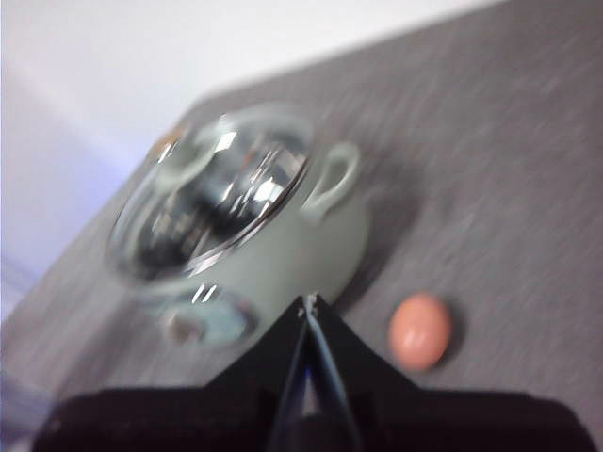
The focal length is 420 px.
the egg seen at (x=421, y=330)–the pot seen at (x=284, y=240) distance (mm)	124
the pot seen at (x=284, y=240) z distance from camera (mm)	336
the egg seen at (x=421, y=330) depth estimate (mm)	314
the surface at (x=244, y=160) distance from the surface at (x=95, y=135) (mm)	1049
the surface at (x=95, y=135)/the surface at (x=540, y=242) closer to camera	surface at (x=540, y=242)
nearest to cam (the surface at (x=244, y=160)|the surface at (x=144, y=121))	surface at (x=244, y=160)
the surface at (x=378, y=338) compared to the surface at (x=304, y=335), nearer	surface at (x=304, y=335)
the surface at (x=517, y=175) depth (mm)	409
